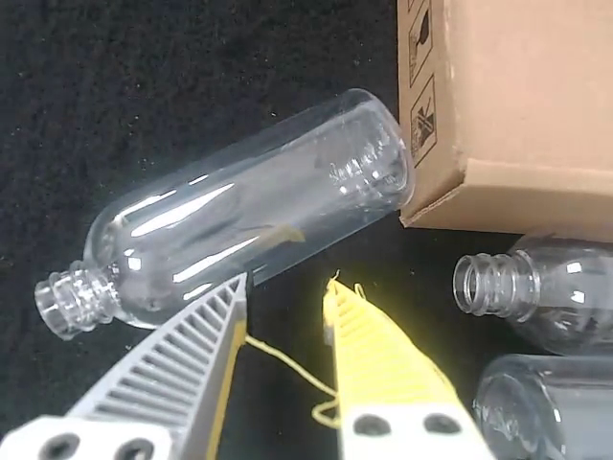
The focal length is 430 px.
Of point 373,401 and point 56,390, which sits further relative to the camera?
point 56,390

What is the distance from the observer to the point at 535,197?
0.389 ft

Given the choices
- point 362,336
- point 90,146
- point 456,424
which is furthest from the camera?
point 90,146

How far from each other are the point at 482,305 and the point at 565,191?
0.041 meters

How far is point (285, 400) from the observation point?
0.472 ft

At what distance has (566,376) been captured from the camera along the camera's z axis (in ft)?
0.390

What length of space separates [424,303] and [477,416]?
3.9 cm

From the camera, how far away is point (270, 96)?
0.173m

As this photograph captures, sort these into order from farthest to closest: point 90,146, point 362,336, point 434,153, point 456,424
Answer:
point 90,146
point 434,153
point 362,336
point 456,424

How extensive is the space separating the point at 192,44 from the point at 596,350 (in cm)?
17.9

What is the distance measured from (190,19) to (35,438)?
16.3 cm

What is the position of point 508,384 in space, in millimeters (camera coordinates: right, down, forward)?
(62, 46, 127)

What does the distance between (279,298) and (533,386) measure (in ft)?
0.262

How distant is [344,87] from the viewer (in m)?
0.176

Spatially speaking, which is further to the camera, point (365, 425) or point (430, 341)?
point (430, 341)

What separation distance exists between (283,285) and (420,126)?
0.233 ft

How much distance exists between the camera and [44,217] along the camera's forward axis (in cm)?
15.6

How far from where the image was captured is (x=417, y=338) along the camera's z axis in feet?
0.495

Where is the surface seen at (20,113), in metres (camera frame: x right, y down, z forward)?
(-0.104, -0.042, 0.166)

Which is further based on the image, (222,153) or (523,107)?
(222,153)

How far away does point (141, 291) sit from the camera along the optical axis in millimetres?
122

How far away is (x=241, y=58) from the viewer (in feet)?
0.580

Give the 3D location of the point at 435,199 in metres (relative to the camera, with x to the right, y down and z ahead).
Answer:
(0.042, -0.008, 0.130)
